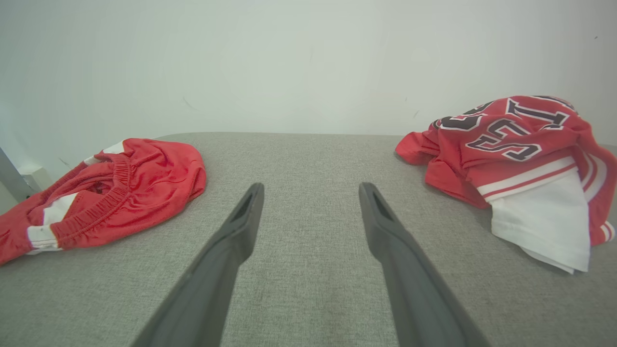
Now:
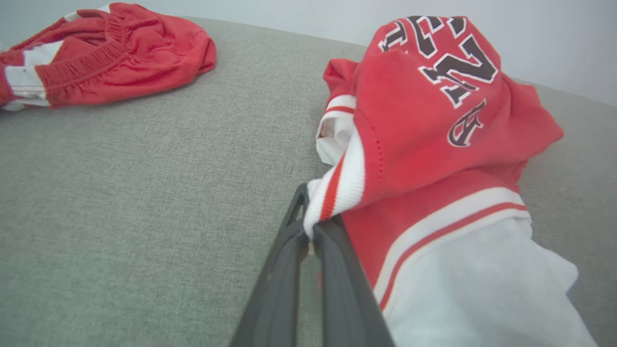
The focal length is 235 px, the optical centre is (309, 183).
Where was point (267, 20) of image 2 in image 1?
[262, 121]
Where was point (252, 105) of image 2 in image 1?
hidden
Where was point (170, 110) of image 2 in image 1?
[160, 242]
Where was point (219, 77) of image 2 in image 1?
[206, 200]
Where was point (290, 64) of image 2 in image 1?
[271, 175]
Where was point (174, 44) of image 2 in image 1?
[173, 172]
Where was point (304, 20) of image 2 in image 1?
[294, 116]
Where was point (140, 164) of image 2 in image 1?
[129, 305]
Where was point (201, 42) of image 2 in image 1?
[192, 172]
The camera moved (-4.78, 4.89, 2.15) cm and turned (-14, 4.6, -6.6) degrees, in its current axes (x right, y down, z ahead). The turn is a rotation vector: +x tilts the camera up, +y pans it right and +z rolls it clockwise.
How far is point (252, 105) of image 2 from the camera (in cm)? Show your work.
In image 1: hidden, so can't triangulate
Depth by eye ≈ 21.6 cm
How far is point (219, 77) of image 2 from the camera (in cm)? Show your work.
In image 1: (206, 200)
Lens distortion: small
With the camera's turn undone = (206, 200) rotated by (14, -4.6, 6.6) degrees = (182, 128)
Disparity in y = 128 - 77 = 51 px
Pixels from centre = 128 - 183 = -55 px
Depth = (focal length · move down - pixels from centre · move ahead) / disparity = (235 · 4.89 - (-55) · 2.15) / 51 = (1149.15 - (-118.25)) / 51 = 1267.4 / 51 = 24.9 cm
